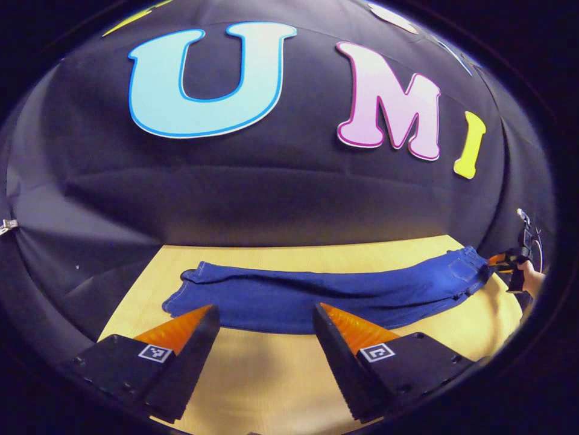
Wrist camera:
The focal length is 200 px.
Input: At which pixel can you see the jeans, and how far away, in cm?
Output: (x=327, y=293), 38 centimetres
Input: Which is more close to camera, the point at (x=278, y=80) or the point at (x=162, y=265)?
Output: The point at (x=278, y=80)
